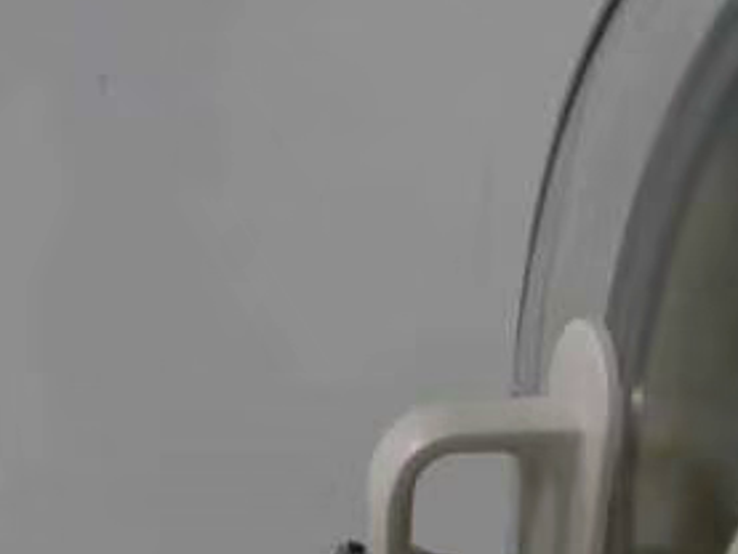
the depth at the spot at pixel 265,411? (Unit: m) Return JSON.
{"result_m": 0.496}

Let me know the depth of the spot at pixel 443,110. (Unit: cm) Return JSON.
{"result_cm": 50.0}

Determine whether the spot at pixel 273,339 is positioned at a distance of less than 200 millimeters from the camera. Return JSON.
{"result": false}

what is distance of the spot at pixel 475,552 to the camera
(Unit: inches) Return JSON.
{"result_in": 19.7}

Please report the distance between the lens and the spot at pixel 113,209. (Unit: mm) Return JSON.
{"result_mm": 497}

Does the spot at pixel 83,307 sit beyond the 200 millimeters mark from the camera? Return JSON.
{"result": true}

